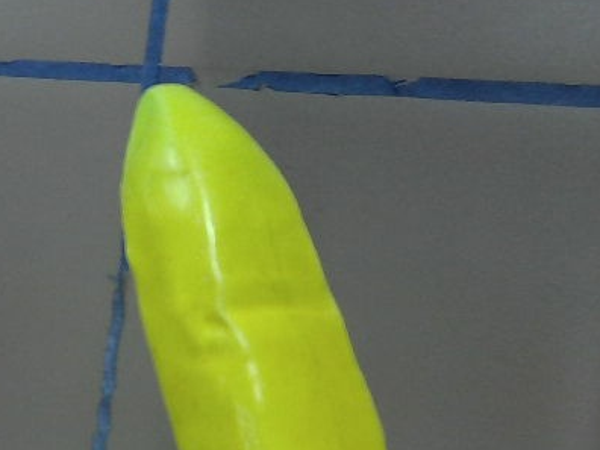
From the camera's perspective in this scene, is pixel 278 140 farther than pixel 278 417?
Yes

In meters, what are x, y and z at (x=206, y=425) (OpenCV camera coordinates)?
(-0.017, 0.037, 0.127)

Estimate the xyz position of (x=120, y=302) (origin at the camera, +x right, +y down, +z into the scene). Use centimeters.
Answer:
(-9.5, 4.1, 36.3)

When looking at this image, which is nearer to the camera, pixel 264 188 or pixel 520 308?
pixel 264 188

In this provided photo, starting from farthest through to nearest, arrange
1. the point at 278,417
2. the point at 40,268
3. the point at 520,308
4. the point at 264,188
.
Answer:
the point at 40,268 > the point at 520,308 > the point at 264,188 > the point at 278,417

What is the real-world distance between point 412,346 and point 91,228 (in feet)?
0.59

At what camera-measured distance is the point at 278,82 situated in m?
0.35

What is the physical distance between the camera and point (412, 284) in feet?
1.08

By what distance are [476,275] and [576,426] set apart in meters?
0.08

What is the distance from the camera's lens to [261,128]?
355 mm

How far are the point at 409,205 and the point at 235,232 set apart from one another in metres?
0.21

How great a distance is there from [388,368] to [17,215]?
0.719 feet

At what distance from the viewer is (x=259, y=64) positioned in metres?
0.36

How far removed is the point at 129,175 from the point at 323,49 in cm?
22.1

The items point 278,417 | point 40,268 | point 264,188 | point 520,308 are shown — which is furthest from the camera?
point 40,268

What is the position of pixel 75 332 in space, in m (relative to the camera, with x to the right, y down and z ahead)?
(-0.121, 0.058, 0.367)

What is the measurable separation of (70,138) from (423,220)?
0.20 metres

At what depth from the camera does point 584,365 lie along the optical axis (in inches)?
12.17

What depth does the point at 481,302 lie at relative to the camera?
32.2 centimetres

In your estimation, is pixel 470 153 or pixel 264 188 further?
pixel 470 153

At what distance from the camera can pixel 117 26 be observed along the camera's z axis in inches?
14.98

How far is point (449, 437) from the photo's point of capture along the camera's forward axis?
0.32m

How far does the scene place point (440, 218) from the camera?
0.33 metres
